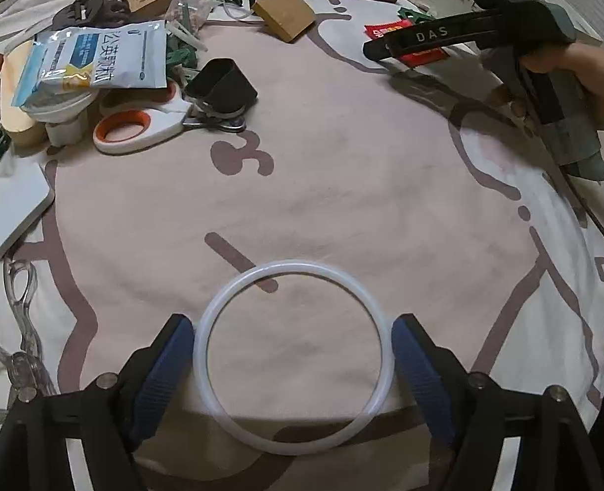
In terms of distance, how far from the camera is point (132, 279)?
0.127 meters

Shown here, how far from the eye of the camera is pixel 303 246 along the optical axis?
14.5 centimetres

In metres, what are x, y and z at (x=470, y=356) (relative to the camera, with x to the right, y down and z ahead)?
(0.089, 0.059, 0.136)

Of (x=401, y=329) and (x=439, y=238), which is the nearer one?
(x=401, y=329)

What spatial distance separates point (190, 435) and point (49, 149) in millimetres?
190

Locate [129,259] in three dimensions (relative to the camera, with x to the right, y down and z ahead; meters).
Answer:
(-0.082, 0.007, 0.129)

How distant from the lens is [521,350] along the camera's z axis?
142mm

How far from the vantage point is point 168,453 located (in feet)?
0.331

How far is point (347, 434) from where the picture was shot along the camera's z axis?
0.115 meters

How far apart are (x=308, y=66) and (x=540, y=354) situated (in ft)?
0.836

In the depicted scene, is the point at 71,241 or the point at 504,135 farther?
the point at 504,135

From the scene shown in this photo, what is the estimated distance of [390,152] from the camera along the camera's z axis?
0.175 meters

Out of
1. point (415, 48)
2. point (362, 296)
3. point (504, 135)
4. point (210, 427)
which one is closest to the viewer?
point (210, 427)

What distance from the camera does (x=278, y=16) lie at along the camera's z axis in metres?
0.195

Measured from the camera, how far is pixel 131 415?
6.3 centimetres

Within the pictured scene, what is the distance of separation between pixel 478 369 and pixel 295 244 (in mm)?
119

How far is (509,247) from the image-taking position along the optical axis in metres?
0.164

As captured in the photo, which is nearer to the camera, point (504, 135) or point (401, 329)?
point (401, 329)

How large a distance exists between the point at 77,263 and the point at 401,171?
186 mm

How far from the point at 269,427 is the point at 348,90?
20.6 cm

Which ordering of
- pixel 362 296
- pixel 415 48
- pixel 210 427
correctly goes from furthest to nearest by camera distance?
pixel 415 48 > pixel 362 296 > pixel 210 427

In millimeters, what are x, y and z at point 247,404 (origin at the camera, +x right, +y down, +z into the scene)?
(-22, 67, 115)
